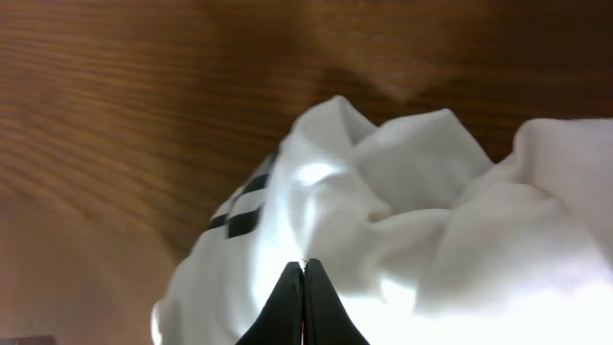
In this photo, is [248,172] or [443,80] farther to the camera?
[248,172]

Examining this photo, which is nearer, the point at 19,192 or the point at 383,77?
the point at 383,77

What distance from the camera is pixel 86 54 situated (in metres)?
0.21

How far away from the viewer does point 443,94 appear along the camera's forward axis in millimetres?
133

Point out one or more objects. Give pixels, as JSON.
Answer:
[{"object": "white cloth", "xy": [421, 220]}]

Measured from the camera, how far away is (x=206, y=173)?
189mm

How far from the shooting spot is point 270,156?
0.545 ft

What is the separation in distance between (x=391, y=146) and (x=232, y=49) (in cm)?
9.9

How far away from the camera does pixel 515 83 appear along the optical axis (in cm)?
12.2

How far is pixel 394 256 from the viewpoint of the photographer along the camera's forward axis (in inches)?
4.51

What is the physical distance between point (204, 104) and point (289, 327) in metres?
0.15

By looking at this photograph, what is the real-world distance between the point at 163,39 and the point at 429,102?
0.505 feet

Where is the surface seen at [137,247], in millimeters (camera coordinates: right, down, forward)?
(-121, 56, 225)

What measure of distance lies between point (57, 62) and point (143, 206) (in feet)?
0.40

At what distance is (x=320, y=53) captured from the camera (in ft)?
0.49

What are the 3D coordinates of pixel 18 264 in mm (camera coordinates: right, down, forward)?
(-272, 89, 294)

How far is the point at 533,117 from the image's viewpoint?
122 millimetres

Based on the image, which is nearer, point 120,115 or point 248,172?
point 248,172
